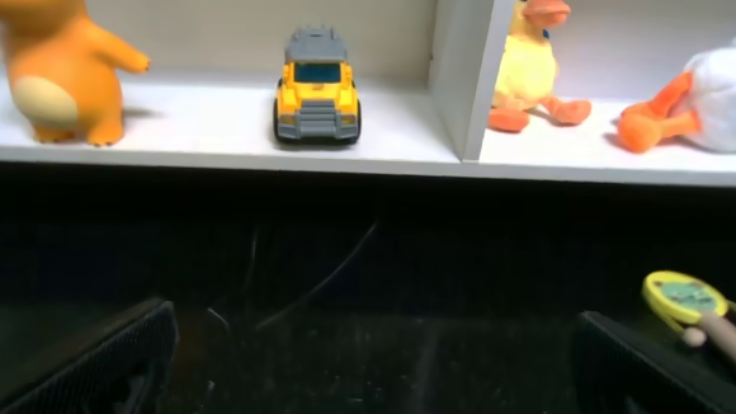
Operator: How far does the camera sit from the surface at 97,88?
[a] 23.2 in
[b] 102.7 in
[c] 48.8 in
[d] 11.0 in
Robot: [d]
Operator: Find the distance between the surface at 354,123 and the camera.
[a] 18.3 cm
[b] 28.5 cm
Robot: [b]
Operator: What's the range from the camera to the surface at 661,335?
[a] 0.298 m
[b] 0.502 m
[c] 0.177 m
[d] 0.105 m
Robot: [a]
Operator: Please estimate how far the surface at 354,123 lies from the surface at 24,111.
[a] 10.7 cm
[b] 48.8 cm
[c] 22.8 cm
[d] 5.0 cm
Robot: [c]
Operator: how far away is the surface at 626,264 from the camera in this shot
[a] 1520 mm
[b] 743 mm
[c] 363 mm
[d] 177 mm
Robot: [c]
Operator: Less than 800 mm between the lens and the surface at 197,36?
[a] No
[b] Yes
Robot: [b]
